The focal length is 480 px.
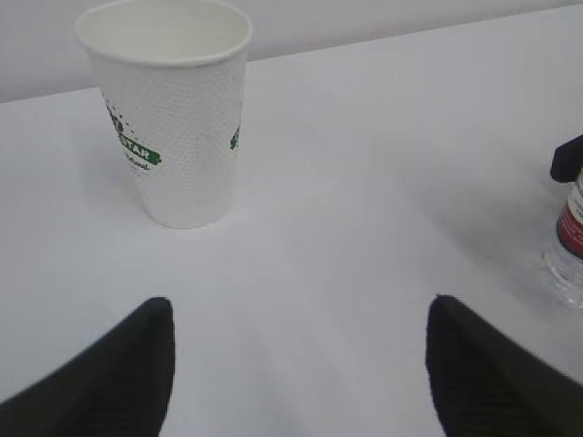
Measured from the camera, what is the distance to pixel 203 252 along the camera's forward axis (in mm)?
282

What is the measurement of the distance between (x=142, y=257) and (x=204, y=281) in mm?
41

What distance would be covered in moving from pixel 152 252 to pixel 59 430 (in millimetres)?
219

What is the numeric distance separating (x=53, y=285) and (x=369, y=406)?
175 millimetres

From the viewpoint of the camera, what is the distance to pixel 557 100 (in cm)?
43.5

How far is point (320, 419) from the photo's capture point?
21.3cm

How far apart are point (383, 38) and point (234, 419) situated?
443mm

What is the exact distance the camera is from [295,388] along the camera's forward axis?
0.730 ft

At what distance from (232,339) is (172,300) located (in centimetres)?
4.1

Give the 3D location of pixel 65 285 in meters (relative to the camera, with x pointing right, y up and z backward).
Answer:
(-0.122, -0.036, -0.261)

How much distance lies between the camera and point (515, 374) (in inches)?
3.25

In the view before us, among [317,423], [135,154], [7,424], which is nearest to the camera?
[7,424]

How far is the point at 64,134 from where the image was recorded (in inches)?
14.35

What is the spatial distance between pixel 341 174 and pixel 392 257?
0.273ft

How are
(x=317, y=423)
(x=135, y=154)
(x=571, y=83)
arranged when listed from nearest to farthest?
(x=317, y=423) → (x=135, y=154) → (x=571, y=83)

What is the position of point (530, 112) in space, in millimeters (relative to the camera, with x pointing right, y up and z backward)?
(208, 93, -418)

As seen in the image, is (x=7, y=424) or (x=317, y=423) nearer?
(x=7, y=424)

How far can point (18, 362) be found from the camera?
226 mm

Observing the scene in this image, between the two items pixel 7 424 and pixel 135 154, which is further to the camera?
pixel 135 154

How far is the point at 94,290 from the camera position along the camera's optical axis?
0.259 metres

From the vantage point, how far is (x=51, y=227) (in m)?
0.292

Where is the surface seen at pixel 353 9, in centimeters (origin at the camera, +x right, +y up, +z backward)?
(6.6, 22.6, -51.3)
